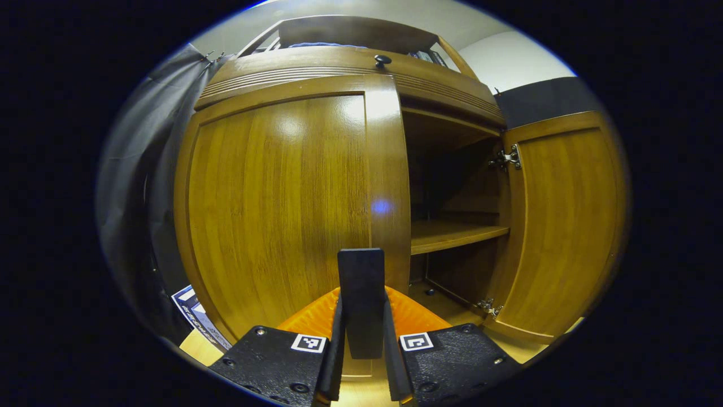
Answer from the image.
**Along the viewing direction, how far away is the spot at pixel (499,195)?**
Estimated at 29.1 cm.

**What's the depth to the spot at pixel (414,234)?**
I'd say 31.0 cm.

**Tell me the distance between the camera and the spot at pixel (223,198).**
Estimated at 14.7 cm.

